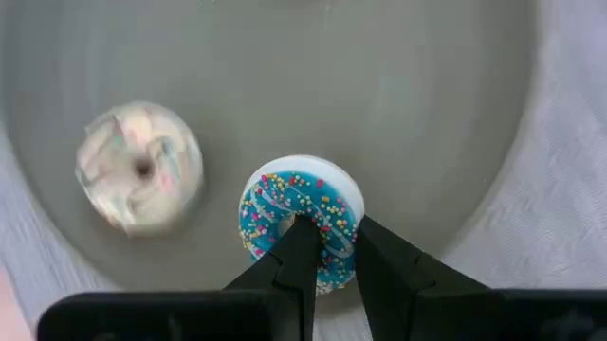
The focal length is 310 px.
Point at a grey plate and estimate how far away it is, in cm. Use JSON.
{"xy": [455, 114], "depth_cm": 11.6}
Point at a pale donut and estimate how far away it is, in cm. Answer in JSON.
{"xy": [139, 168], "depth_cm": 12.4}
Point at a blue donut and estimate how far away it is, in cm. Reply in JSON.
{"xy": [334, 220], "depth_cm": 9.1}
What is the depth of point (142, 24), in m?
0.136
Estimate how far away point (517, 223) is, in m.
0.122
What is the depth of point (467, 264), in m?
0.125
